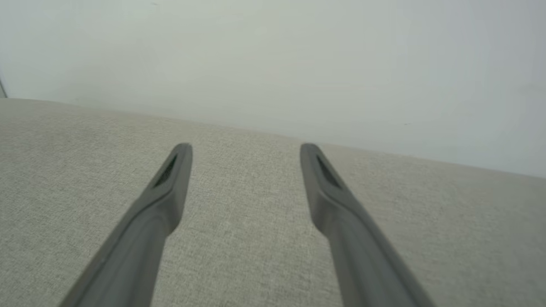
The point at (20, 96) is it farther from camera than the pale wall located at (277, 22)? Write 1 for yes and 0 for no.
1

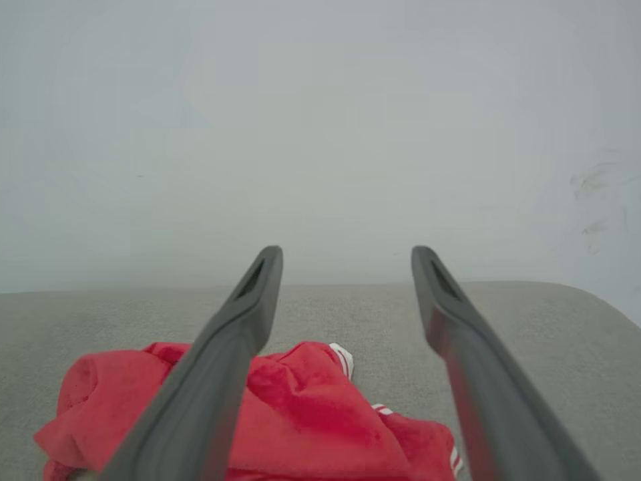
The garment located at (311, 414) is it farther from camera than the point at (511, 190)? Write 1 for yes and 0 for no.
0

